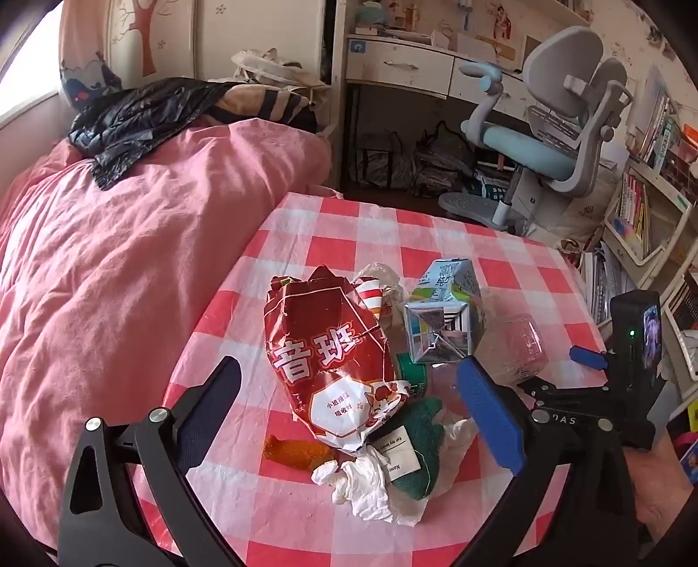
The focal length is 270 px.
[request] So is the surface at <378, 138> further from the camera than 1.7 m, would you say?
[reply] No
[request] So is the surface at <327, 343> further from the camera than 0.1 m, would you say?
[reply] Yes
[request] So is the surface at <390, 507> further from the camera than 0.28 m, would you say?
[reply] No
